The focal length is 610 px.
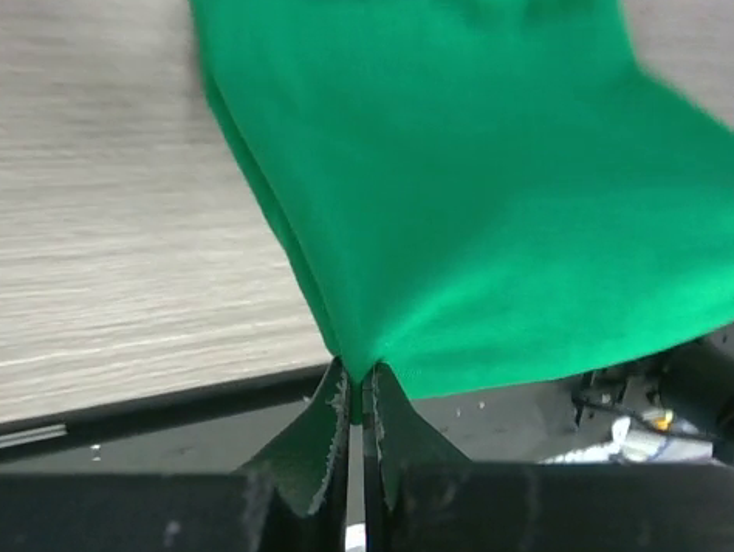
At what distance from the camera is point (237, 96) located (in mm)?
246

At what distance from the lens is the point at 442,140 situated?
0.288 metres

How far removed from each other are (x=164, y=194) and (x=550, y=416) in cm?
31.4

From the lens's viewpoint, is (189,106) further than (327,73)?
No

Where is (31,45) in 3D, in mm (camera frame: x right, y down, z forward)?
(-117, -80, 214)

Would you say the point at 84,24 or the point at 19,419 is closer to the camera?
the point at 84,24

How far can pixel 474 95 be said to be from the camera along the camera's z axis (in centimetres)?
29.5

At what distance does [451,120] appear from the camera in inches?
11.51

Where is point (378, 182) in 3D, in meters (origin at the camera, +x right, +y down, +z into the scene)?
(0.005, -0.039, 0.255)

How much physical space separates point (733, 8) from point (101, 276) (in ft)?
1.248

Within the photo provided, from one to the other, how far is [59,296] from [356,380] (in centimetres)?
16.5

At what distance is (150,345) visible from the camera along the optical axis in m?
0.277

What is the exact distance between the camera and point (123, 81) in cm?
23.1

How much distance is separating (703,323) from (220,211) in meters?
0.199

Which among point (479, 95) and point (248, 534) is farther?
point (479, 95)

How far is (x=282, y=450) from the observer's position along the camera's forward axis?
0.295ft

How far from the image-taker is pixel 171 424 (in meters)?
0.298

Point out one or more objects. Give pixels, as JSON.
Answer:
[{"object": "cloth", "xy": [496, 160]}]
